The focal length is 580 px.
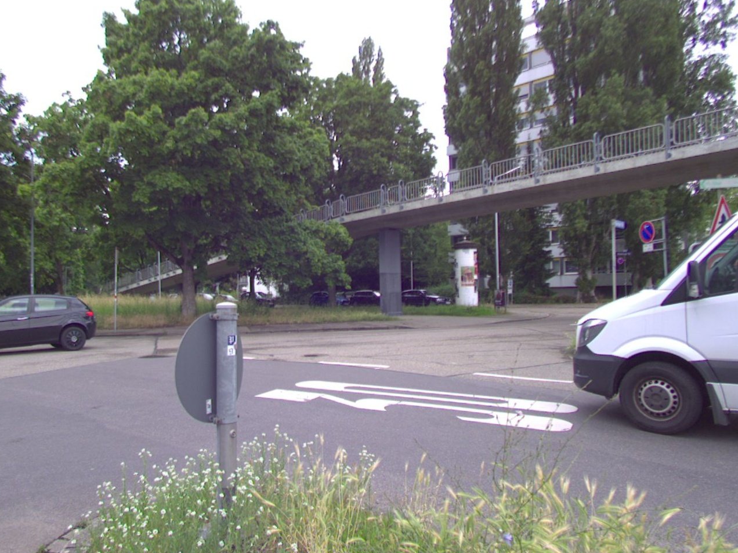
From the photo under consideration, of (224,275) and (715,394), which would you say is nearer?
(715,394)

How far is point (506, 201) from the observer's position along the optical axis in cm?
2515

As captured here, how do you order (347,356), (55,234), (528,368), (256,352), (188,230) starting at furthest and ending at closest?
(55,234), (188,230), (256,352), (347,356), (528,368)

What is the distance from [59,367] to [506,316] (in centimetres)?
2412

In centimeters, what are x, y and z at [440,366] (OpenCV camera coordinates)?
(130, 163, 1102)

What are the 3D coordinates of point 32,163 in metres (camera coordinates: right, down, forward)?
(-13.79, -4.55, 22.29)

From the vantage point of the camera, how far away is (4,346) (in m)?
12.8

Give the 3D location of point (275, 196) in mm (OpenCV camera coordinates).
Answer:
(-3548, -2937, 21601)

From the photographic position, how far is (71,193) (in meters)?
20.1

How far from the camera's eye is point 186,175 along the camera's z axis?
65.2ft

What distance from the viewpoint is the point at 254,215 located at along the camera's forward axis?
85.2ft

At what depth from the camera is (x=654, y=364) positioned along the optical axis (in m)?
6.18

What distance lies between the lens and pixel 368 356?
40.9 feet

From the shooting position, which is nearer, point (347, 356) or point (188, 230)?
point (347, 356)

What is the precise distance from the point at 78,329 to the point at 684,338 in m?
13.1

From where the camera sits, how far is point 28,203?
21491 mm

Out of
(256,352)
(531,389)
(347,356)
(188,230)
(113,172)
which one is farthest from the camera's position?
(188,230)

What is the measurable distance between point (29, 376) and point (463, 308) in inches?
1033

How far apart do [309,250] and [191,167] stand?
6.00 m

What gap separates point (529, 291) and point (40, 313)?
4613 centimetres

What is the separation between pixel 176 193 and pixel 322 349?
9158 millimetres

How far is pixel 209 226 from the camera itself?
2206cm
